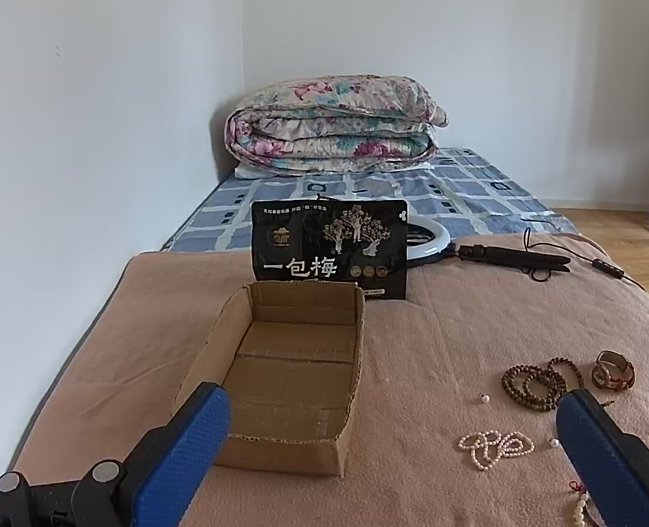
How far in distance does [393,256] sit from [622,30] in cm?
202.4

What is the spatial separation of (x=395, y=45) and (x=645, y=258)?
1463 millimetres

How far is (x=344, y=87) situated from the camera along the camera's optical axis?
1224mm

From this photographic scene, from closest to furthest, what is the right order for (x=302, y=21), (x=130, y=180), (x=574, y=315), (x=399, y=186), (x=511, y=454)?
(x=511, y=454) < (x=574, y=315) < (x=130, y=180) < (x=399, y=186) < (x=302, y=21)

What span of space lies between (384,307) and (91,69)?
25.76 inches

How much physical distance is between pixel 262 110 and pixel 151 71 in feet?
1.573

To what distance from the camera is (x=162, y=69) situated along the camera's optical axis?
0.845 metres

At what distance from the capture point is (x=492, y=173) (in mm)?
1322

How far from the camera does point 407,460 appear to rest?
13.68 inches

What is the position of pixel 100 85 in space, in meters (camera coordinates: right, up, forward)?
(-0.423, 0.322, 0.596)

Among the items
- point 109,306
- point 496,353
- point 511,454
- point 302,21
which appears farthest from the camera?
point 302,21

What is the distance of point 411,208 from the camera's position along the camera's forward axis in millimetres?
1013

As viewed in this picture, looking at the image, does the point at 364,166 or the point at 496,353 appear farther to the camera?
the point at 364,166

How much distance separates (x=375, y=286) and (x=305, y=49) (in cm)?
139.7

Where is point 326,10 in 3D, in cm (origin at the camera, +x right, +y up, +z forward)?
(-3.2, 110.5, 150.3)

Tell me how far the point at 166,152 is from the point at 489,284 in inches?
31.65

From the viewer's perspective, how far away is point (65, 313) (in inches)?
20.79

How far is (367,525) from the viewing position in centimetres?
29.0

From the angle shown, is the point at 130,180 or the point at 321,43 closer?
the point at 130,180

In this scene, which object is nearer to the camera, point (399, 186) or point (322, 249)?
point (322, 249)

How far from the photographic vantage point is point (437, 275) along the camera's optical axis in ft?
2.195

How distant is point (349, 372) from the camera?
464 millimetres

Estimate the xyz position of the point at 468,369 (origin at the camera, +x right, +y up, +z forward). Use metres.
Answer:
(0.173, -0.130, 0.452)
